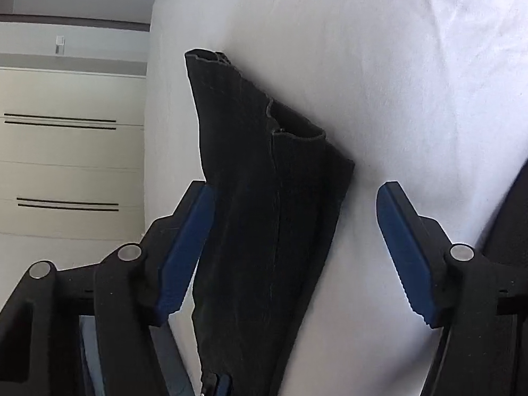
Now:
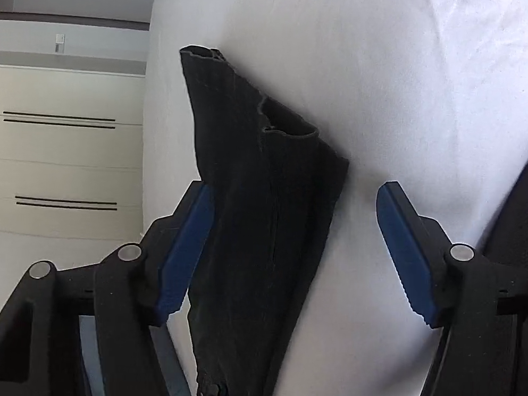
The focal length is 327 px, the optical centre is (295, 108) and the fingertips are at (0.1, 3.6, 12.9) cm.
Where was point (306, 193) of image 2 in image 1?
[311, 194]
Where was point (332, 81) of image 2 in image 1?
[335, 84]
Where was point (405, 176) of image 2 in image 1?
[406, 177]
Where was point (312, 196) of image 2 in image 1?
[317, 197]
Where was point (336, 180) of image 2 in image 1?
[342, 181]
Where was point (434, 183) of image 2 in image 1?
[436, 183]
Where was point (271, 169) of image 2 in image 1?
[277, 172]
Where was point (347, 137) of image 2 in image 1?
[350, 139]
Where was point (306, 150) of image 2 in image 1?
[312, 151]
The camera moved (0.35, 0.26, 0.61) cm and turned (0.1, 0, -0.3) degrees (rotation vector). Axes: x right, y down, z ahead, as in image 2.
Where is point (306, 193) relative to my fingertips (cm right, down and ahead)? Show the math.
In image 1: (311, 194)
Lens distortion: small
Without the rotation = (311, 194) rotated by (-0.1, 0, 0.3) degrees = (311, 195)
Shift in x = 311 - 306 = 5 px, too small to triangulate
Depth ~ 21.5 cm
Right of the camera = (x - centre x) * depth / focal length = (306 - 295) * 21.5 / 327 = 0.7 cm
Down from the camera = (y - centre y) * depth / focal length = (193 - 108) * 21.5 / 327 = 5.6 cm
From the fingertips = (right, down, depth) - fingertips = (0.7, 5.6, 21.5) - (0.1, 3.6, 12.9) = (0.6, 2.0, 8.6) cm
Would the fingertips close on that exact spot? no
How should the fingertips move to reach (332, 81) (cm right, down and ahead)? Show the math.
In image 1: (335, 84)
Lens distortion: small
Without the rotation = (335, 84) rotated by (-0.1, 0, 0.3) degrees = (335, 85)
Shift in y = 85 - 81 = 4 px, too small to triangulate
Depth ~ 23.1 cm
Right of the camera = (x - centre x) * depth / focal length = (332 - 295) * 23.1 / 327 = 2.6 cm
Down from the camera = (y - centre y) * depth / focal length = (81 - 108) * 23.1 / 327 = -1.9 cm
From the fingertips = (right, down, depth) - fingertips = (2.6, -1.9, 23.1) - (0.1, 3.6, 12.9) = (2.5, -5.5, 10.2) cm
Would the fingertips close on that exact spot? no
